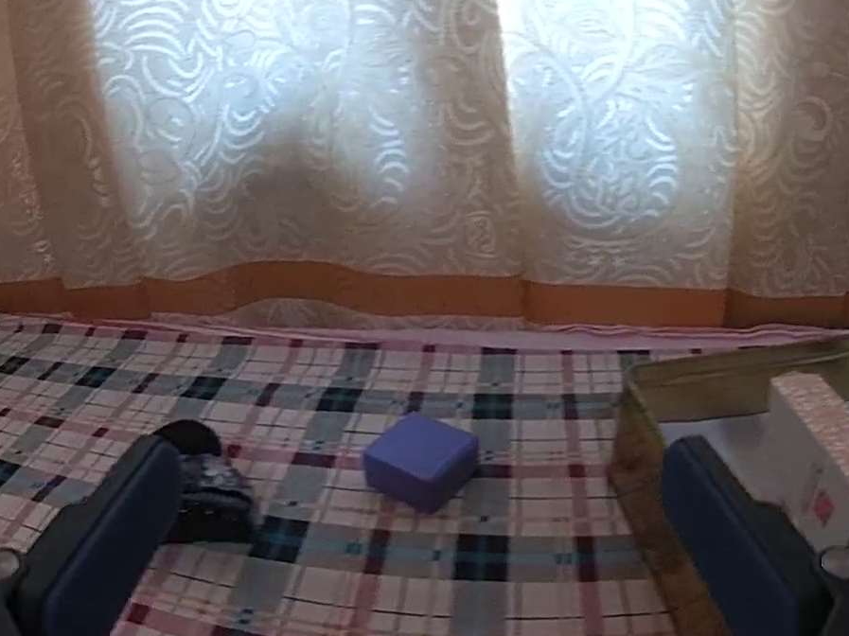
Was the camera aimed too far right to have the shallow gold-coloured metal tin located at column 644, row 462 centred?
no
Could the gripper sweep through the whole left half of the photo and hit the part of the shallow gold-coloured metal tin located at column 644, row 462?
no
